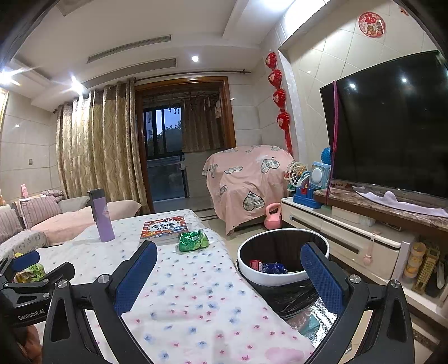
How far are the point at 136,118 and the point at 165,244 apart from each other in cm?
238.0

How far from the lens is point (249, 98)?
2.48 m

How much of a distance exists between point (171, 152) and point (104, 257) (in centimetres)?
364.6

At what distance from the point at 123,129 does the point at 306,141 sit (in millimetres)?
2402

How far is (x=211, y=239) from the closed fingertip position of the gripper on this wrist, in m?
0.40

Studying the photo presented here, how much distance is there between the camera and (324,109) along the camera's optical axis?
101.4 cm

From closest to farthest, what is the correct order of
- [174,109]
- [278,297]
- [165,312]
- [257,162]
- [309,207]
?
1. [165,312]
2. [278,297]
3. [309,207]
4. [257,162]
5. [174,109]

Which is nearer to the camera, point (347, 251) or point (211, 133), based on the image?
point (347, 251)

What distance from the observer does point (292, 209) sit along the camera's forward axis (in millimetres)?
1394

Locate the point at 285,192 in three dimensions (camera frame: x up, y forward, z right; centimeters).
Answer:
(0.0, 163.6, 56.7)

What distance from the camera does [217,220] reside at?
2.17 metres

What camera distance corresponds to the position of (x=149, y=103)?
2996mm

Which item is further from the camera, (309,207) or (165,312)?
(309,207)

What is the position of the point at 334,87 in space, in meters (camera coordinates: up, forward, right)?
(0.701, 0.826, 0.713)

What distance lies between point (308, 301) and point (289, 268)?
178 mm

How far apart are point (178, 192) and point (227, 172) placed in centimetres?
228.6

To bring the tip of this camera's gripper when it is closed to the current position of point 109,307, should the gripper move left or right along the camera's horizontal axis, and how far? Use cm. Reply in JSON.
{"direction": "left", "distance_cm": 4.7}

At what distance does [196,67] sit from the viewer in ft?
6.90

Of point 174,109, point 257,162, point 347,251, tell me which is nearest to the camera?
point 347,251

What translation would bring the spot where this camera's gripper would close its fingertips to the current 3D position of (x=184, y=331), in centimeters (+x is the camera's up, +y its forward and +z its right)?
(-16.5, 5.3, -6.4)

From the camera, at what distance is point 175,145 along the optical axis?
147.51 inches

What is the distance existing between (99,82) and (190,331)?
2974 millimetres

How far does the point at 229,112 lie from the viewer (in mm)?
2449

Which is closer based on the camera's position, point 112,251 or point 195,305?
point 195,305

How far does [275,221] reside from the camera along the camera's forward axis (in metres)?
1.61

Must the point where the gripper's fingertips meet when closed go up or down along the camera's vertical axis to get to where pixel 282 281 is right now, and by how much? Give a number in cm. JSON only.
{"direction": "down", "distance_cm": 11.6}

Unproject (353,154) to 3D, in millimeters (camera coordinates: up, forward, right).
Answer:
(250, 910, 846)
